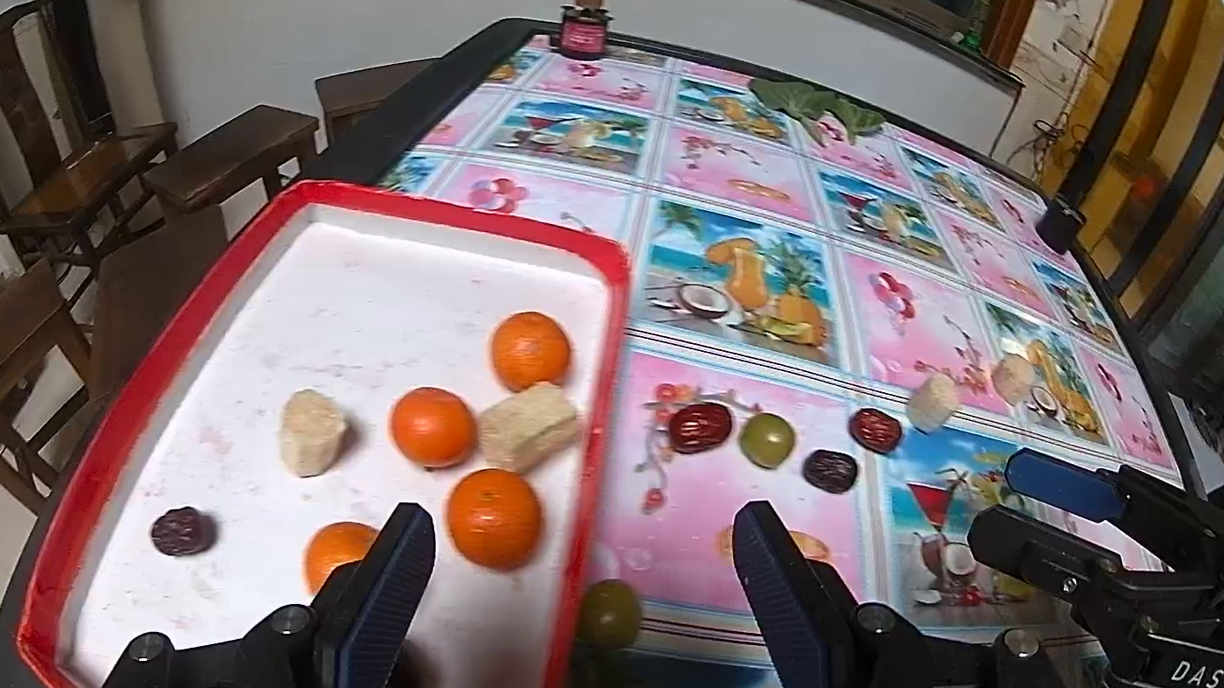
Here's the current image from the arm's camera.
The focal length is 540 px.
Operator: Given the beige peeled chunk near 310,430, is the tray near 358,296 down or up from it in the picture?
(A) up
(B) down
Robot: A
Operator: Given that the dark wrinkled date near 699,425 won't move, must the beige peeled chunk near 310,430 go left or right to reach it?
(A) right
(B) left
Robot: A
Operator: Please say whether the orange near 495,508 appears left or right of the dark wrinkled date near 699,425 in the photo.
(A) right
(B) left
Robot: B
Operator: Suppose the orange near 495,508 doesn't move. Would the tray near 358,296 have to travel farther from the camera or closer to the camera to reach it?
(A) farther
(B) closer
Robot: B
